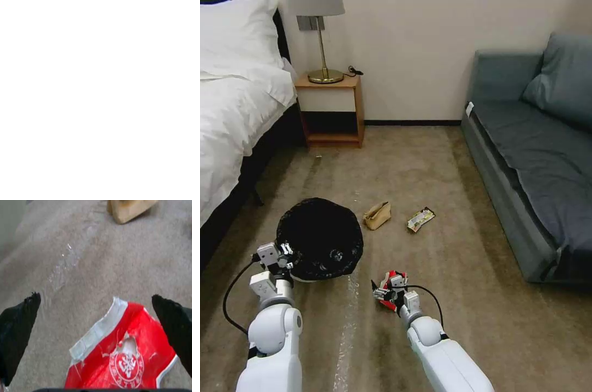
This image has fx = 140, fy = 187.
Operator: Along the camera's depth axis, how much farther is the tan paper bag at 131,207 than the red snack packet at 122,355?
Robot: about 0.249 m
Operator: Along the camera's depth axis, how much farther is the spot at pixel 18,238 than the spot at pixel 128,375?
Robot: about 0.258 m
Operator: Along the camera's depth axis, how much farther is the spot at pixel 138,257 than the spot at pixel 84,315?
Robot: about 0.080 m
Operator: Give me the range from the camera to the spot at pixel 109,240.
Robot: about 0.366 m
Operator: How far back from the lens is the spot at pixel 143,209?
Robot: about 0.409 m
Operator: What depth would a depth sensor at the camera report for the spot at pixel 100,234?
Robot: about 0.387 m
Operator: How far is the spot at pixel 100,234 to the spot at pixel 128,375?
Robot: about 0.307 m
